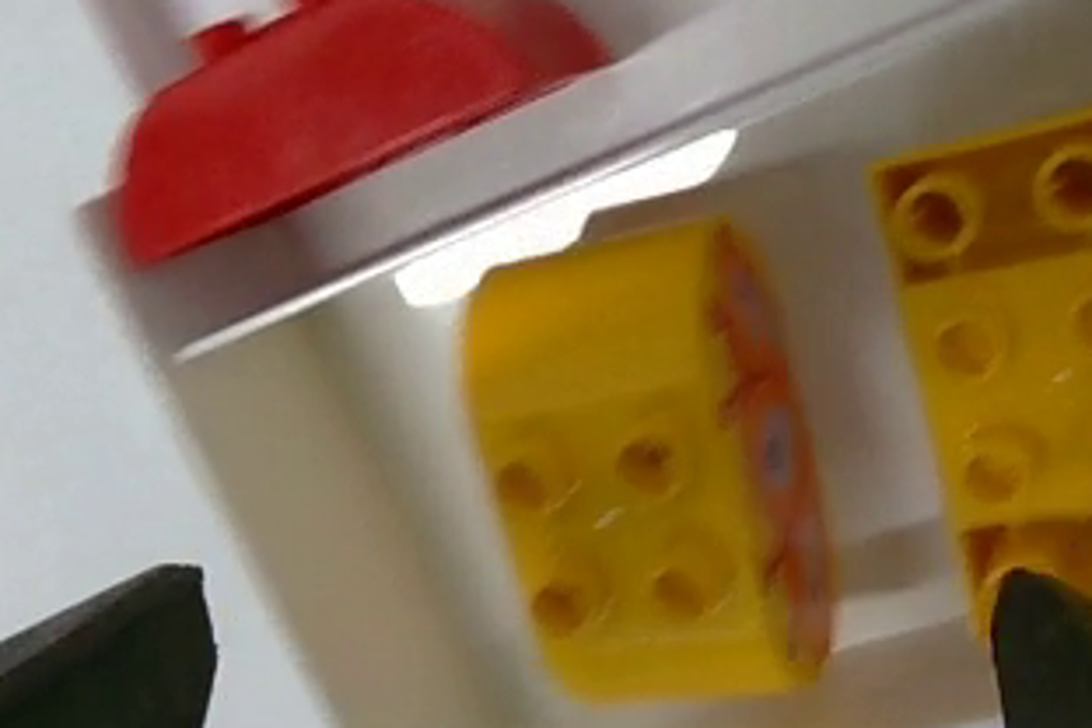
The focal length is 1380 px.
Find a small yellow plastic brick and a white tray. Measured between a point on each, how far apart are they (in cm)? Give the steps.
Small yellow plastic brick: at (638, 421), depth ≈ 15.9 cm
White tray: at (848, 1), depth ≈ 17.4 cm
Difference in the image plane ≈ 6.0 cm
Depth difference = 17.4 − 15.9 = 1.5 cm
Distance = √(difference in the image plane² + depth difference²) = √(6.0² + 1.5²) = 6.2 cm
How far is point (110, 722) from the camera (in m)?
0.123
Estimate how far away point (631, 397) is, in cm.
15.9
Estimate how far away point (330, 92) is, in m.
0.166
